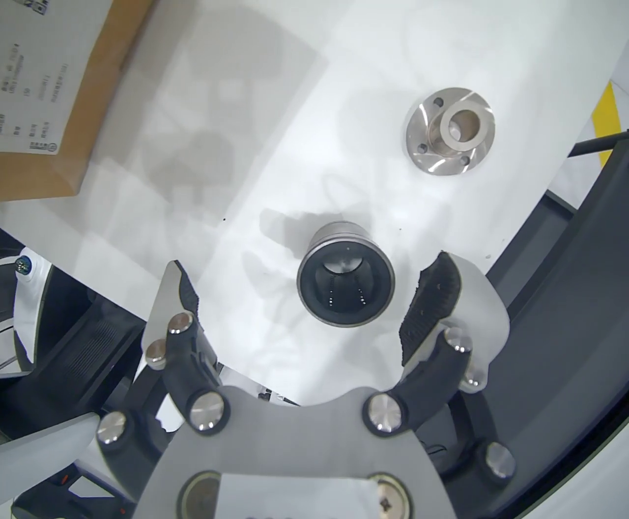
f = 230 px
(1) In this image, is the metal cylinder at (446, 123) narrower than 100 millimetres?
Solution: yep
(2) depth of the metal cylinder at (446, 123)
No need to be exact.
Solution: roughly 134 millimetres
